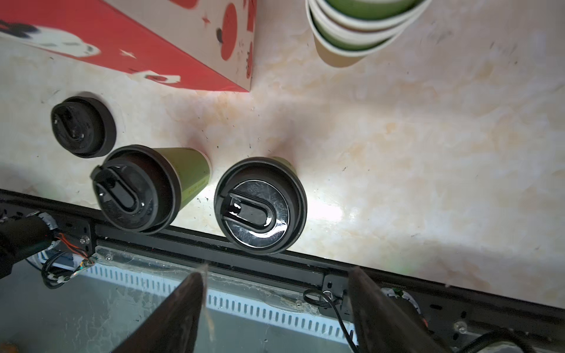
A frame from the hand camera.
To approach the lid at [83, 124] from its side facing away from the gripper, should you come in from the left or right, in the camera's view?
Answer: Left
Mirror this picture across its horizontal midline: is the cup now left or right of centre?
Answer: Left
Should a stitched panorama frame go on the right or left edge to reveal more space on the cup's side of the gripper?
Answer: Left
